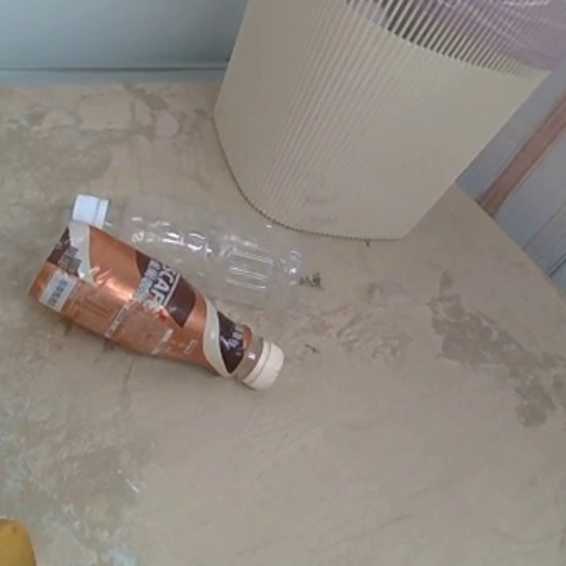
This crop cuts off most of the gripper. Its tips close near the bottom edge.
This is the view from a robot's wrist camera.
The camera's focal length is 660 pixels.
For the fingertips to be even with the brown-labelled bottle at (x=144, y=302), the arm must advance 29 centimeters.
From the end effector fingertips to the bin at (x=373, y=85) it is 44 centimeters.
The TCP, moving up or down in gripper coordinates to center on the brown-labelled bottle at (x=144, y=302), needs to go 10 centimeters down.
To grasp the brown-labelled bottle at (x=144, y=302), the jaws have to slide left.
